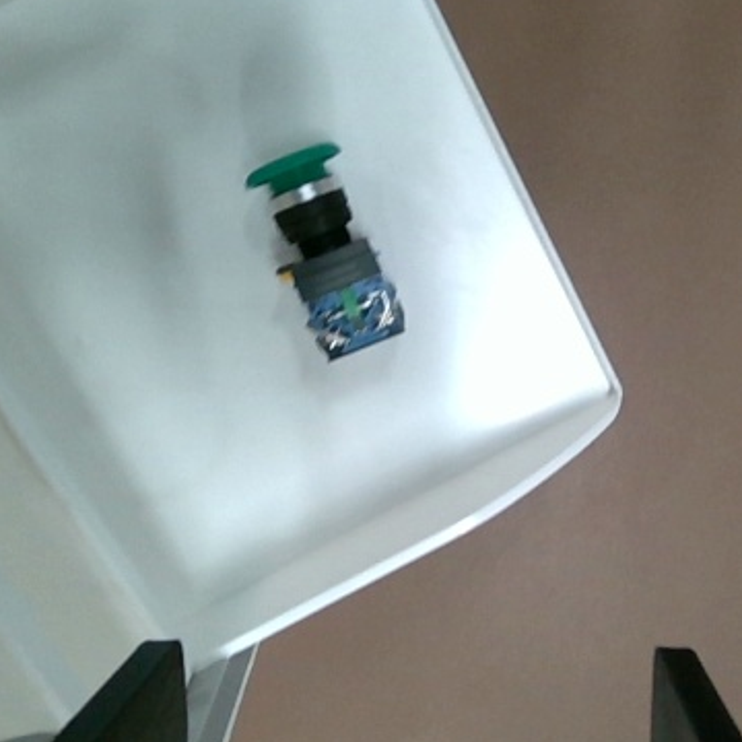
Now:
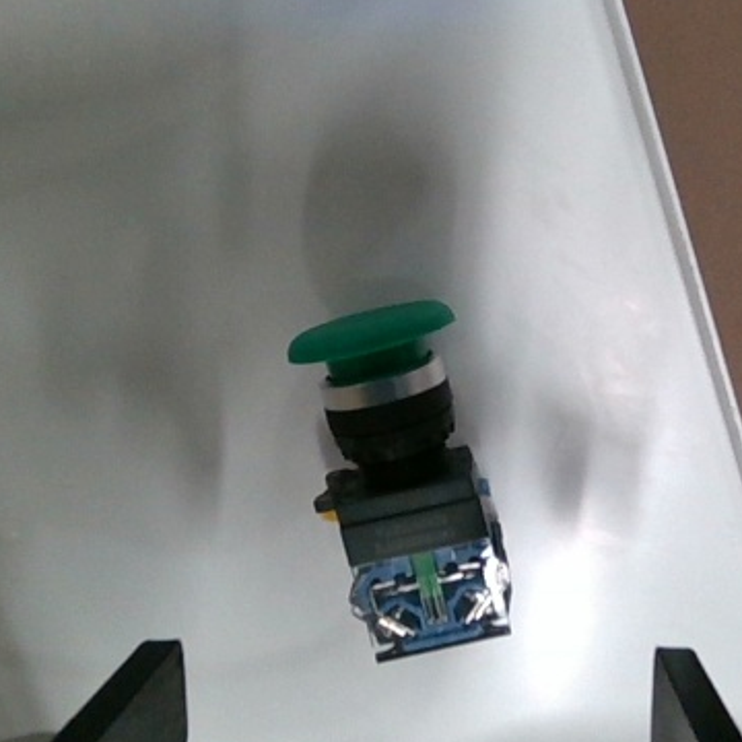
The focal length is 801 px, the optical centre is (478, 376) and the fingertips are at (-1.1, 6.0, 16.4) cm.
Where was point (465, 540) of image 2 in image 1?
[369, 277]
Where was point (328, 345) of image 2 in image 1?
[269, 175]
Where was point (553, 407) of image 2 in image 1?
[410, 205]
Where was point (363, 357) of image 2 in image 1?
[291, 177]
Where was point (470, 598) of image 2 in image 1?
[377, 315]
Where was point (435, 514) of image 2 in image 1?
[349, 263]
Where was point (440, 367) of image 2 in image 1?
[337, 179]
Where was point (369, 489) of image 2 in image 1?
[306, 255]
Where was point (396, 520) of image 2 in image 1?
[326, 270]
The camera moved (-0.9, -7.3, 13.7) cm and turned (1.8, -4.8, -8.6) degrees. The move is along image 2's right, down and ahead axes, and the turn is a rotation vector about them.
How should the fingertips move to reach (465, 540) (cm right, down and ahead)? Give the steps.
Same point in image 1: (369, 277)
Lens distortion: small
Without the rotation = (369, 277) rotated by (-1.8, 4.8, 8.6) degrees = (451, 293)
Shift in y = 293 - 540 = -247 px
Pixels from centre = 293 - 376 = -83 px
Depth = (focal length · move down - pixels from centre · move ahead) / shift = (801 · (-7.3) - (-83) · 13.7) / (-247) = (-5847.3 - (-1137.1)) / (-247) = -4710.2 / (-247) = 19.1 cm
Right of the camera = (x - centre x) · depth / focal length = (465 - 478) · 19.1 / 801 = -0.3 cm
Down from the camera = (y - centre y) · depth / focal length = (540 - 376) · 19.1 / 801 = 3.9 cm
Offset = (right, down, depth) - fingertips = (-0.3, 3.9, 19.1) - (-1.1, 6.0, 16.4) = (0.8, -2.1, 2.7) cm
Between the fingers? no
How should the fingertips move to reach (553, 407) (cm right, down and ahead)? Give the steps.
Same point in image 1: (410, 205)
Lens distortion: small
Without the rotation = (410, 205) rotated by (-1.8, 4.8, 8.6) degrees = (501, 228)
Shift in y = 228 - 407 = -179 px
Pixels from centre = 228 - 376 = -148 px
Depth = (focal length · move down - pixels from centre · move ahead) / shift = (801 · (-7.3) - (-148) · 13.7) / (-179) = (-5847.3 - (-2027.6)) / (-179) = -3819.7 / (-179) = 21.3 cm
Right of the camera = (x - centre x) · depth / focal length = (553 - 478) · 21.3 / 801 = 2.0 cm
Down from the camera = (y - centre y) · depth / focal length = (407 - 376) · 21.3 / 801 = 0.8 cm
Offset = (right, down, depth) - fingertips = (2.0, 0.8, 21.3) - (-1.1, 6.0, 16.4) = (3.1, -5.2, 4.9) cm
Between the fingers? no
